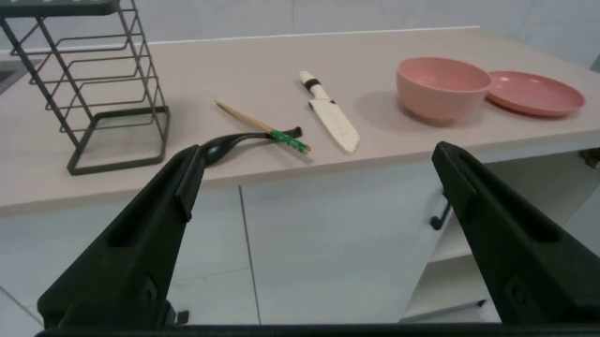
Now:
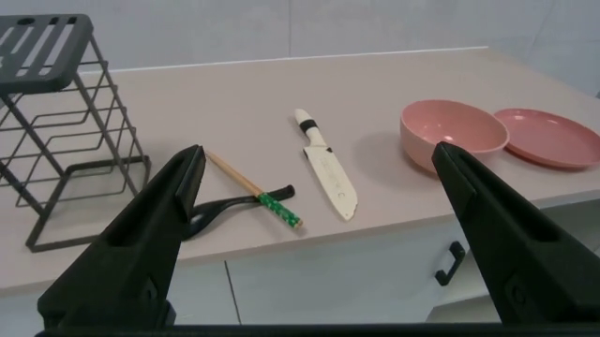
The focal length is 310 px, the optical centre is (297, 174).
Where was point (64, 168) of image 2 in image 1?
[93, 114]
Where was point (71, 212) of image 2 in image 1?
[102, 148]
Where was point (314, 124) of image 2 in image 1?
[318, 82]
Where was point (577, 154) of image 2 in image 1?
[556, 107]
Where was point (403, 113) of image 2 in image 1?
[399, 66]
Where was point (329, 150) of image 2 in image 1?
[332, 102]
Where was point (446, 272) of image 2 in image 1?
[440, 217]
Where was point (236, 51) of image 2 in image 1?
[242, 27]
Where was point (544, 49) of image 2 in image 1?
[532, 30]
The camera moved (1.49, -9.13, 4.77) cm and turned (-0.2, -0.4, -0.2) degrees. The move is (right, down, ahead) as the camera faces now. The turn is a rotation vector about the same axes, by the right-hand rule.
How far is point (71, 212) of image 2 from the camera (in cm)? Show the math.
Match in image 1: (102, 148)
Lens distortion: small
With the camera's turn undone = (102, 148) rotated by (0.2, 0.4, 0.2) degrees = (105, 146)
Disparity in y = 146 - 212 = -66 px
Pixels from centre = 146 - 174 = -28 px
Depth = (focal length × move down - pixels from centre × move ahead) / disparity = (310 × (-9.13) - (-28) × 4.77) / (-66) = (-2830.3 - (-133.56)) / (-66) = -2696.74 / (-66) = 40.9 cm
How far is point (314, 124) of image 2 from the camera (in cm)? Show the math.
Match in image 1: (318, 82)
Lens distortion: small
With the camera's turn undone = (318, 82) rotated by (0.2, 0.4, 0.2) degrees = (321, 81)
Disparity in y = 81 - 124 = -43 px
Pixels from centre = 81 - 174 = -93 px
Depth = (focal length × move down - pixels from centre × move ahead) / disparity = (310 × (-9.13) - (-93) × 4.77) / (-43) = (-2830.3 - (-443.61)) / (-43) = -2386.69 / (-43) = 55.5 cm
